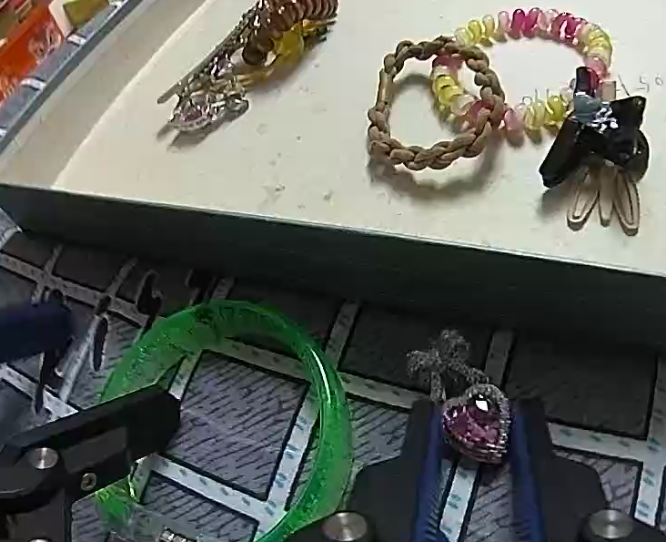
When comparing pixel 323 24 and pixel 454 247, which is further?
pixel 323 24

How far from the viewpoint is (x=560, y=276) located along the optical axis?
108mm

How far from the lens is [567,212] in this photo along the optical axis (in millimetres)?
148

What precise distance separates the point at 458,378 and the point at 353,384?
27mm

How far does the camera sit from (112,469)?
11.8 centimetres

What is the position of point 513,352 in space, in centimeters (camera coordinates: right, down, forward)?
(4.4, 2.1, 13.3)

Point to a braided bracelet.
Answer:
(433, 114)

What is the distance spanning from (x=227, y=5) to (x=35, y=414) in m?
0.227

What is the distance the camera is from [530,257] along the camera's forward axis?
0.351ft

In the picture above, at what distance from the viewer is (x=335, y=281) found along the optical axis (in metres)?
0.146

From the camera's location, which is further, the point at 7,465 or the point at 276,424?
the point at 276,424

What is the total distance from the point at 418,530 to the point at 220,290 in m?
0.109

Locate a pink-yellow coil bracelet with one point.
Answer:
(533, 59)

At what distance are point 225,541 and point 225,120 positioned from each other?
6.07 inches

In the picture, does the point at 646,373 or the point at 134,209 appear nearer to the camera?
the point at 646,373

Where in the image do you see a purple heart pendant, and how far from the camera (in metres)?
(479, 428), 0.120 metres

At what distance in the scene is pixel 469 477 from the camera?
12.0cm

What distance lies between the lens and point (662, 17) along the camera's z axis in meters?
0.190

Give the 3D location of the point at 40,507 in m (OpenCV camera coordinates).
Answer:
(-0.064, 0.047, 0.099)

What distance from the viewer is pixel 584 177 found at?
5.94 inches

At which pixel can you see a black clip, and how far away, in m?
(597, 141), 0.142 m
